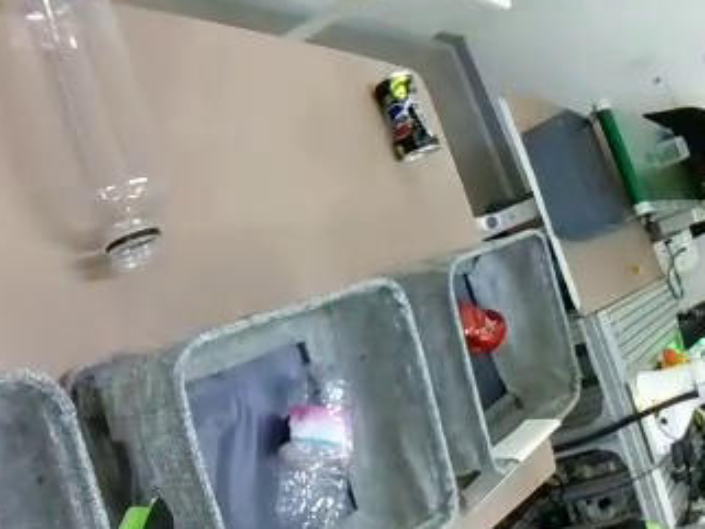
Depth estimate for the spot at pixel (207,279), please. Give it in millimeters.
701 millimeters.
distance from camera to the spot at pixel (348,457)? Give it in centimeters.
72.4 centimeters.
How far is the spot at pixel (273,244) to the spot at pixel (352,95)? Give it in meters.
0.373 meters.
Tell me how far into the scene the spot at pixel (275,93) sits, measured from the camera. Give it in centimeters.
93.7 centimeters.
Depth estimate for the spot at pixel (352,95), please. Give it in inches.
43.0 inches.
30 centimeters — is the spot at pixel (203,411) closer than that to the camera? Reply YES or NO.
NO.
